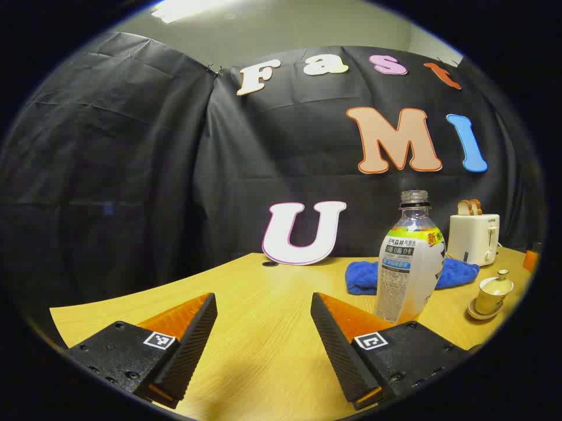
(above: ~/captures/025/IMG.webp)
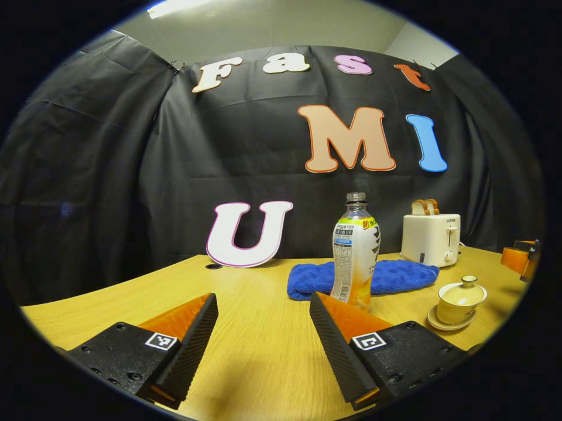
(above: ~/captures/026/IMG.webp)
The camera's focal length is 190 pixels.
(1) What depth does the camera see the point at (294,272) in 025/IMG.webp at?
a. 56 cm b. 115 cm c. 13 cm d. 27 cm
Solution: a.
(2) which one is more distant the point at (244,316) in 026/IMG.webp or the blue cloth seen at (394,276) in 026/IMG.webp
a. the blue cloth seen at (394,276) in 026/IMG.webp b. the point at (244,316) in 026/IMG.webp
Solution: a.
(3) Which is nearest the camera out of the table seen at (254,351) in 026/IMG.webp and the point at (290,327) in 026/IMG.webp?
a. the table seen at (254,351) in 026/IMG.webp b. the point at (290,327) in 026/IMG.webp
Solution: a.
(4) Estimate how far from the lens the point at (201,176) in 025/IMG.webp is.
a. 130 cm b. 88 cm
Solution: b.
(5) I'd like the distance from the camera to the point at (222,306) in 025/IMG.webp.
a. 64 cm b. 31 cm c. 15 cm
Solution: b.
